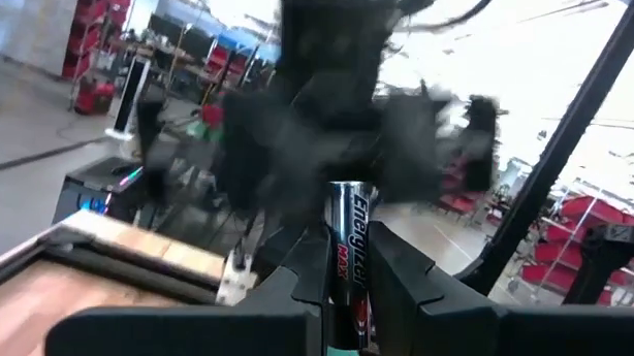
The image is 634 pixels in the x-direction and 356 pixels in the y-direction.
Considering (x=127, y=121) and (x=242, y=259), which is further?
(x=127, y=121)

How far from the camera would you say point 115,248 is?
23.65 inches

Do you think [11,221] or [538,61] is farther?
[538,61]

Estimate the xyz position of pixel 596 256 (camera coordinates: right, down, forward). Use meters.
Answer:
(0.595, 0.167, 0.697)

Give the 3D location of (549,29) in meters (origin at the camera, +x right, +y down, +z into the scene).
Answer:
(2.196, -1.402, 3.112)

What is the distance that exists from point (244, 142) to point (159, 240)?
646mm

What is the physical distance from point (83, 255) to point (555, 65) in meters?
4.065

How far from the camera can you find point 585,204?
3.573 meters

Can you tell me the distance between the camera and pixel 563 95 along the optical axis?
3382 millimetres

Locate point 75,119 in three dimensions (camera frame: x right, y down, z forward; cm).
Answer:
(-268.4, -65.5, 371.9)

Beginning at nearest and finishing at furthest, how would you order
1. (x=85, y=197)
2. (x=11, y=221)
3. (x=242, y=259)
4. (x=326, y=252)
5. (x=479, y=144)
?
(x=326, y=252), (x=479, y=144), (x=242, y=259), (x=85, y=197), (x=11, y=221)

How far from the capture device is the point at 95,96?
3.970m

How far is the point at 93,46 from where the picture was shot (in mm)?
3994

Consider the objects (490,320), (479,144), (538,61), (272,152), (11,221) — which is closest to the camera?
(490,320)

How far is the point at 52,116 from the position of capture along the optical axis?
3.481 m

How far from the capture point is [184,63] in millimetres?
4365

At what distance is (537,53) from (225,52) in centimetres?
359.1

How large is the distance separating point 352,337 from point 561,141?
627 millimetres

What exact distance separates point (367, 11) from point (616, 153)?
4.531 meters

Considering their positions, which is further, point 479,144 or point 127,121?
point 127,121

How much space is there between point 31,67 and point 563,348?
16.579 ft

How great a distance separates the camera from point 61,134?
10.462 ft

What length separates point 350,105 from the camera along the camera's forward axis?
0.561ft
